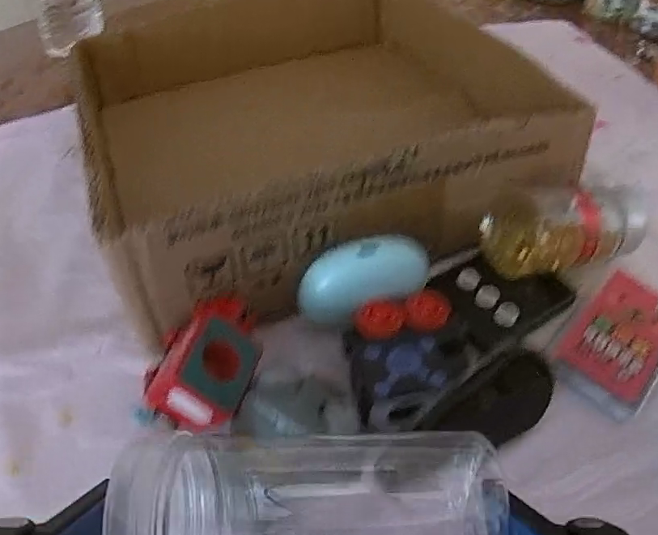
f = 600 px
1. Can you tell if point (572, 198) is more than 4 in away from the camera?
yes
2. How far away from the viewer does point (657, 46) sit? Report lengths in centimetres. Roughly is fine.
56 cm
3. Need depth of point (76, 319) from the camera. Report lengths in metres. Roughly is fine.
0.29 m
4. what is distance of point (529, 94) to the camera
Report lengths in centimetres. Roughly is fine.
34 cm
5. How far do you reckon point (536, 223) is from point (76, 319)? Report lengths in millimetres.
229 mm
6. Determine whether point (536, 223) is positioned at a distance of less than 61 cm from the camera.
yes
